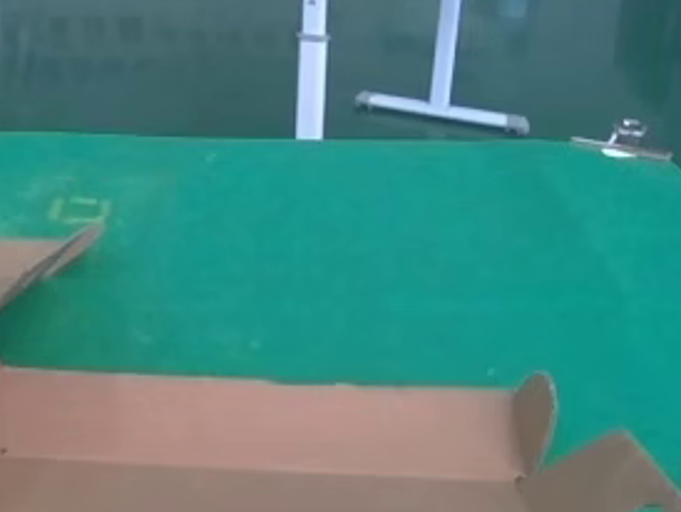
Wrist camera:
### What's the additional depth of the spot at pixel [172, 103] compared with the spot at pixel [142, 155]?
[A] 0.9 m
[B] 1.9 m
B

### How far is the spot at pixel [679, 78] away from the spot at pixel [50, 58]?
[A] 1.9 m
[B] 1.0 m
A

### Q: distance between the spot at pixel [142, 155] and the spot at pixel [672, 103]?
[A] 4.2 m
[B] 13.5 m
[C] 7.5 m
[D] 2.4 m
D

